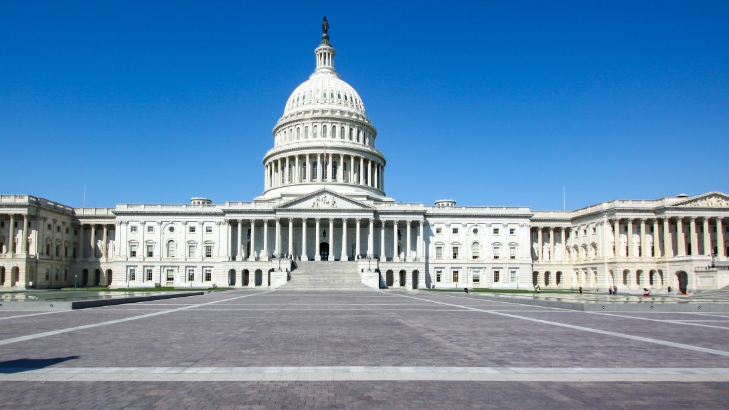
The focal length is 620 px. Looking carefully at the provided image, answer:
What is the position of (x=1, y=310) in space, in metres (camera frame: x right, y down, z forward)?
(-19.26, 5.61, 31.83)

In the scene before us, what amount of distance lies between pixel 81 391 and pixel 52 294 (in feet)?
158

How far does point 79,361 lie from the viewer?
1452cm

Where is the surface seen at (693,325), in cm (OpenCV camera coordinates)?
(1424, 521, 2776)

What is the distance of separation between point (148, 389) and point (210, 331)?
34.3 ft

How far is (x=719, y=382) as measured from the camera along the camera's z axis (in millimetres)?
13040

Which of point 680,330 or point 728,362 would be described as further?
point 680,330

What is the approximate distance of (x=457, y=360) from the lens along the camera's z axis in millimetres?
15354

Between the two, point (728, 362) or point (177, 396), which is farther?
point (728, 362)

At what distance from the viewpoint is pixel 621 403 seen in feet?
35.5

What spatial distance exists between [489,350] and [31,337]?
14.2 m

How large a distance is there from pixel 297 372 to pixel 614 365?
24.6 feet

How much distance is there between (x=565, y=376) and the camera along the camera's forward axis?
13.3m

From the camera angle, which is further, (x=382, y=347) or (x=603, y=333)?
(x=603, y=333)

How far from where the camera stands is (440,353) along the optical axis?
54.3ft

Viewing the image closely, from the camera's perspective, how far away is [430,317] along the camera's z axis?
29.3 m

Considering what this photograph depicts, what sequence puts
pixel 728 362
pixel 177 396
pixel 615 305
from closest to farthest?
pixel 177 396 < pixel 728 362 < pixel 615 305

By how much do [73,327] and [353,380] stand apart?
1472 centimetres

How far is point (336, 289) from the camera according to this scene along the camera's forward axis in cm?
7755

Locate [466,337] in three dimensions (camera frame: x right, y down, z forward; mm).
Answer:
(3314, 4331, 20421)

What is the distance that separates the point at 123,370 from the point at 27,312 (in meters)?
21.7

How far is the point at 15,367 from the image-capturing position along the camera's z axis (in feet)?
44.6

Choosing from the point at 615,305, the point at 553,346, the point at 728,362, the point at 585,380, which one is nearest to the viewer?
the point at 585,380
